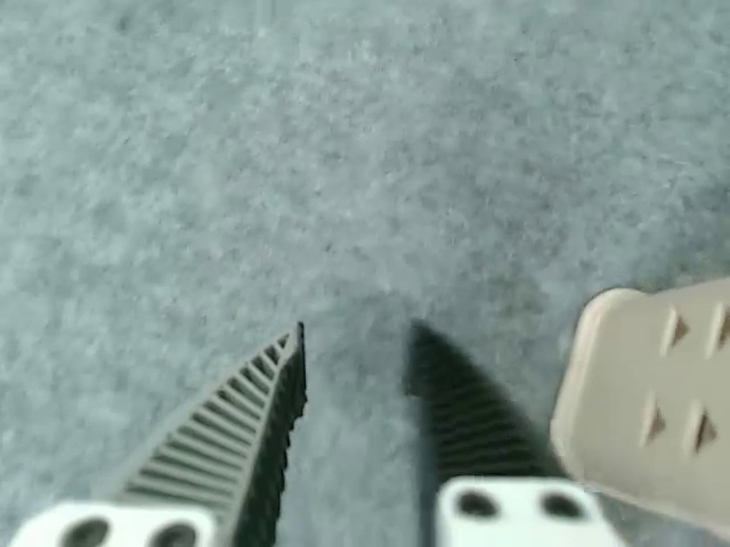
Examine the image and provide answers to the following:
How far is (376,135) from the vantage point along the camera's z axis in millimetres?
200

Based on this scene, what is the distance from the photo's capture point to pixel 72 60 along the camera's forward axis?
0.190 m

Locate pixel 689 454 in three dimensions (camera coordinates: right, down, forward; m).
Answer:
(0.085, 0.047, 0.131)

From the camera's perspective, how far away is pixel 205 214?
0.189 metres

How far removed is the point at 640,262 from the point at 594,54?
0.088 m

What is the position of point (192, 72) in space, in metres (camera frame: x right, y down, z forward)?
(-0.060, -0.073, 0.194)

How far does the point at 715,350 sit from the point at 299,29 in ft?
0.574

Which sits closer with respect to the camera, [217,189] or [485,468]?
[485,468]

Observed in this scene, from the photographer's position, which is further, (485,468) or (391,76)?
(391,76)

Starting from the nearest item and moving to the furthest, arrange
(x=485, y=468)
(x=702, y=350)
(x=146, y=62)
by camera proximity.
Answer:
(x=485, y=468) → (x=702, y=350) → (x=146, y=62)

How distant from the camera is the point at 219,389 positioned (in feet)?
0.340

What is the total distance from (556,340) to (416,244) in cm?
6.5

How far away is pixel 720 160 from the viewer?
0.716 feet

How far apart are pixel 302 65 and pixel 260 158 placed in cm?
4.1

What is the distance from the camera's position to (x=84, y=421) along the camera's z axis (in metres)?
0.175

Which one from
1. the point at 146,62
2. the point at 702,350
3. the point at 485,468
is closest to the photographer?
the point at 485,468

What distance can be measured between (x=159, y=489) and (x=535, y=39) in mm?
212

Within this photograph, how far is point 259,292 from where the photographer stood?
188 mm

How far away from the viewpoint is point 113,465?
173mm

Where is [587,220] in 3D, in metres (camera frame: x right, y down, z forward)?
(0.094, -0.019, 0.208)

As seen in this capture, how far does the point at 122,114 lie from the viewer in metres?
0.189

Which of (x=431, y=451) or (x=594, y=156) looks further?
(x=594, y=156)

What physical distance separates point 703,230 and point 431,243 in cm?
11.5
